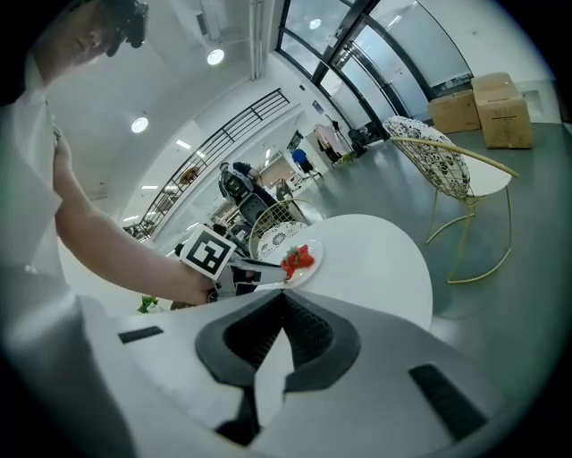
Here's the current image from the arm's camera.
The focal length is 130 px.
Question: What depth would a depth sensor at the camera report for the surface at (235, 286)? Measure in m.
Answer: 0.23 metres

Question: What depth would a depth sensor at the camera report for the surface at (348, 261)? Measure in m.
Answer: 0.24 metres

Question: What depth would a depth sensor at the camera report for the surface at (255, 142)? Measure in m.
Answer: 4.17 metres

